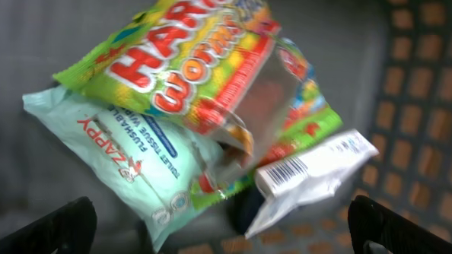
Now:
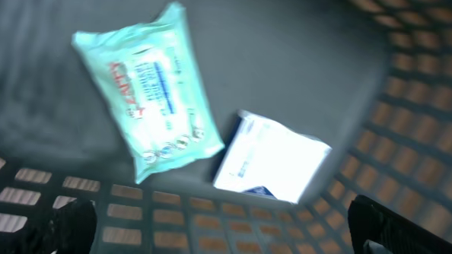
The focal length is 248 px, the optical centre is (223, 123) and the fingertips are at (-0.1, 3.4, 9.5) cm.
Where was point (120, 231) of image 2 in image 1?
out of view
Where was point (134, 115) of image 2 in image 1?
[129, 174]
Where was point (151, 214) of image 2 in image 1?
out of view
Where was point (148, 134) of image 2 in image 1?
[152, 190]
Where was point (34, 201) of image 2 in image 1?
out of view
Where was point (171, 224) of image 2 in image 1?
out of view
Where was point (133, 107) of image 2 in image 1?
[124, 165]
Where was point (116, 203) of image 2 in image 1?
out of view
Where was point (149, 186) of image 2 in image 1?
[171, 246]
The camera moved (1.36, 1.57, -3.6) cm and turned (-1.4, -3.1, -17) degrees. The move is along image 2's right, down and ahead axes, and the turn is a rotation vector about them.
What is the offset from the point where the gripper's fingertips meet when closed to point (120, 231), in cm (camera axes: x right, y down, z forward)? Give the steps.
Same point in image 1: out of view, so can't triangulate
Depth ≈ 17.6 cm
Right of the camera = (x - centre x) × depth / focal length = (120 - 223) × 17.6 / 248 = -7.3 cm
Down from the camera = (y - centre y) × depth / focal length = (231 - 123) × 17.6 / 248 = 7.7 cm
From the fingertips = (right, down, depth) - fingertips = (-7.3, 7.7, 17.6) - (-0.1, 3.4, 9.5) = (-7.2, 4.3, 8.1) cm
Between the fingers? no
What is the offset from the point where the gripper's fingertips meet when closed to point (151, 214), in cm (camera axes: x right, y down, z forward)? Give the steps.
Same point in image 1: out of view, so can't triangulate
Depth ≈ 20.0 cm
Right of the camera = (x - centre x) × depth / focal length = (151 - 223) × 20.0 / 248 = -5.8 cm
Down from the camera = (y - centre y) × depth / focal length = (214 - 123) × 20.0 / 248 = 7.3 cm
From the fingertips = (right, down, depth) - fingertips = (-5.8, 7.3, 20.0) - (-0.1, 3.4, 9.5) = (-5.7, 3.9, 10.5) cm
Between the fingers? no
